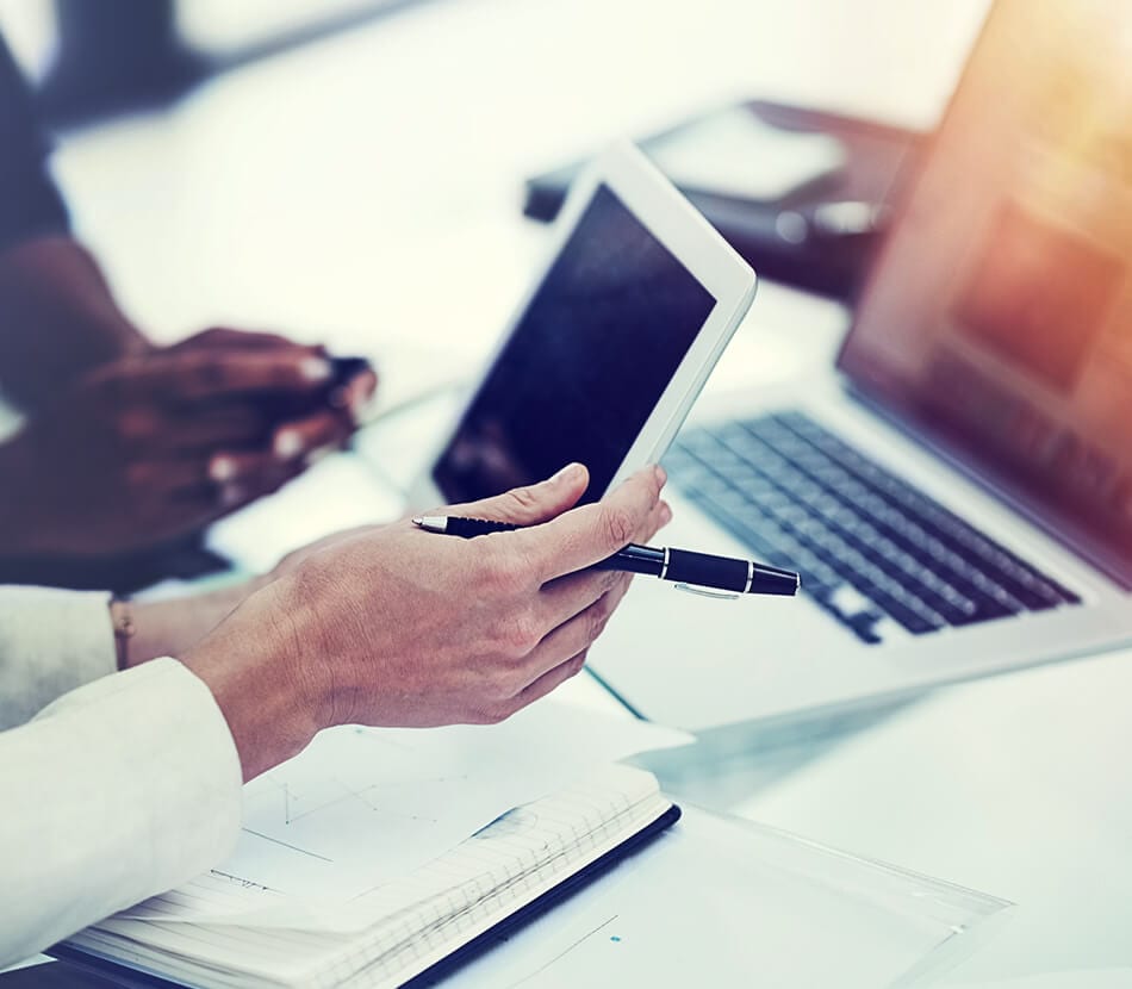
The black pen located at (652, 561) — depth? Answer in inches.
27.6 inches
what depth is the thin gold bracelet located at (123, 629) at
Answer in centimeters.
78.6 centimeters
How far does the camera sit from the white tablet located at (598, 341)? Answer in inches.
31.3 inches
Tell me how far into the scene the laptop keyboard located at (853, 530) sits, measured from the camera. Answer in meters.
0.865 meters
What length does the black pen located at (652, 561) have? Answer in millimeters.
139 millimeters
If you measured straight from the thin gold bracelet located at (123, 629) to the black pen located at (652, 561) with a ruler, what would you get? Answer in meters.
0.227 meters
